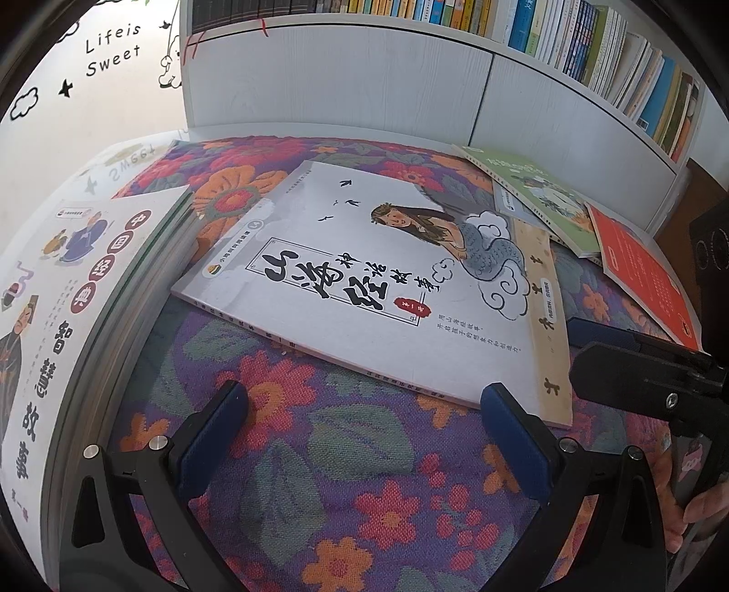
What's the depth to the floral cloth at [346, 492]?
~8.5 cm
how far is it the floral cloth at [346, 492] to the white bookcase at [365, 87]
~44.4 cm
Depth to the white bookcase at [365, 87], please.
~31.4 cm
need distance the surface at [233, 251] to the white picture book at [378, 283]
~8.5 cm
